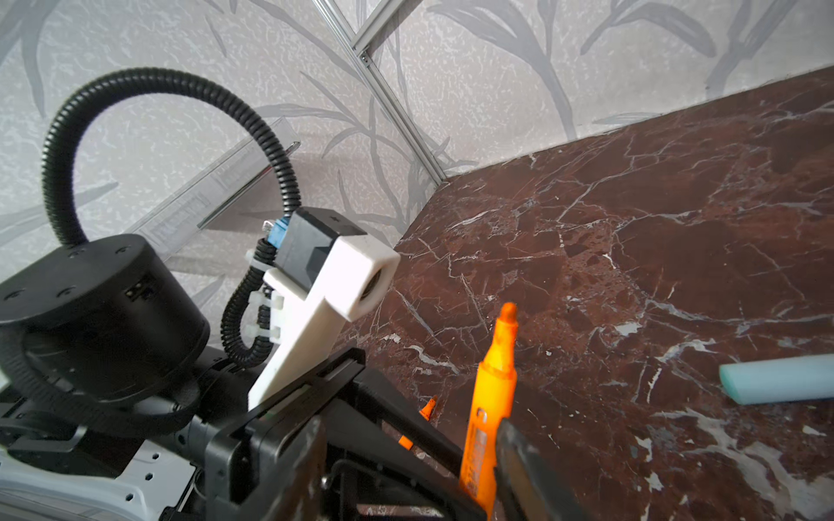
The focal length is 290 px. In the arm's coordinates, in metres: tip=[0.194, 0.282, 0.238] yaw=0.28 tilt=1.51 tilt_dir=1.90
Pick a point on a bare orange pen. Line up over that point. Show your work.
Bare orange pen: at (496, 377)
Spot straight below the gripper: (482, 492)
Gap right in the picture ≈ 0.027 m
Gap up in the picture ≈ 0.019 m
Picture right, in the arm's axes = (cos(yaw), sin(yaw)) = (cos(0.28), sin(0.28)) = (0.961, 0.276)
Picture up, in the arm's axes = (-sin(yaw), cos(yaw)) = (-0.276, 0.961)
Move = gap right × picture right + gap up × picture up = 0.027 × (0.961, 0.276) + 0.019 × (-0.276, 0.961) = (0.021, 0.026) m
Goal = tip + move = (0.194, 0.282) + (0.021, 0.026) = (0.215, 0.308) m
Length of the move = √(0.021² + 0.026²) = 0.033 m
Lined up to begin with (within 0.02 m)? 0.033 ≥ 0.02, so no
